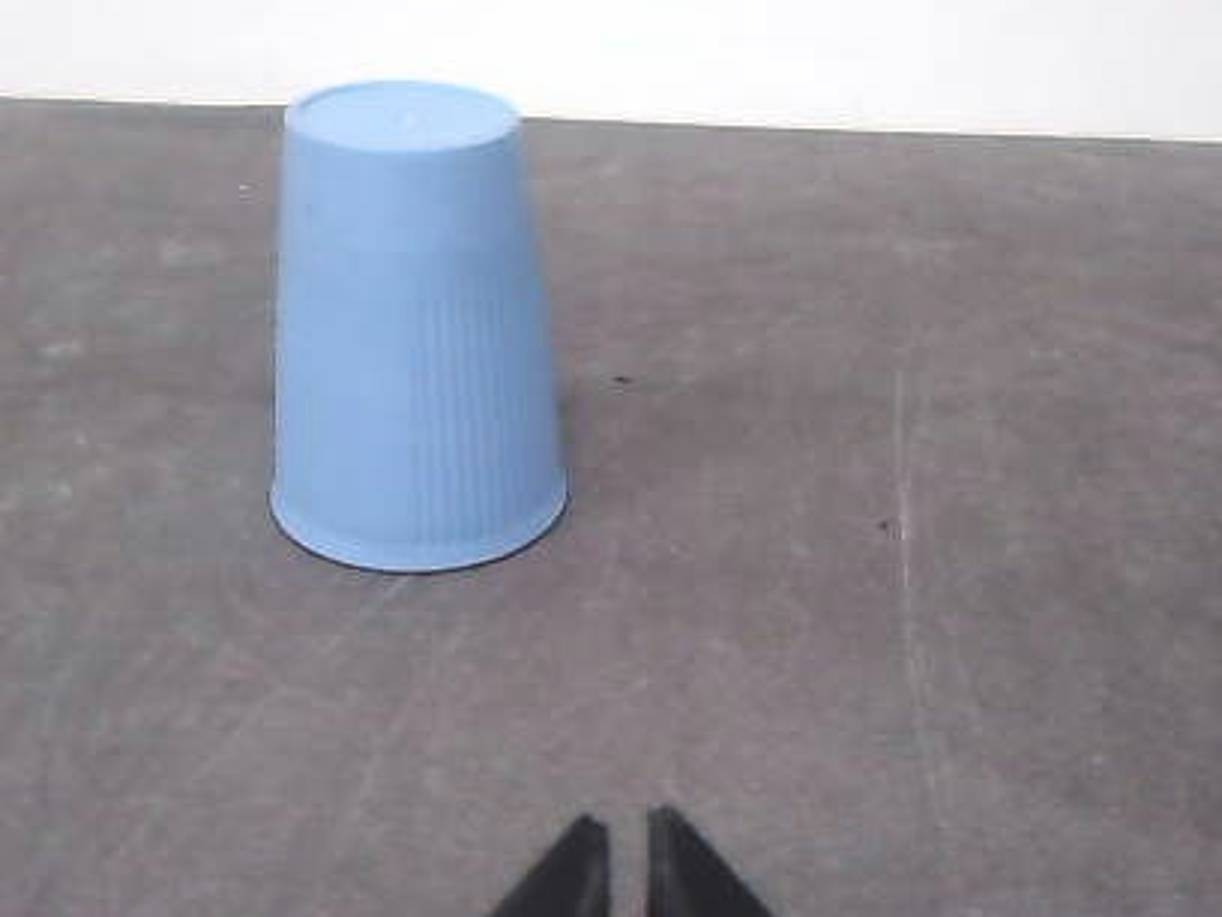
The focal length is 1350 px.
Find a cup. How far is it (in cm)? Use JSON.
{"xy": [414, 412], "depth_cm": 33.5}
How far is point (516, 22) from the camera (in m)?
0.661
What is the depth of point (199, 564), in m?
0.353
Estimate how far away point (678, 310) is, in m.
0.504
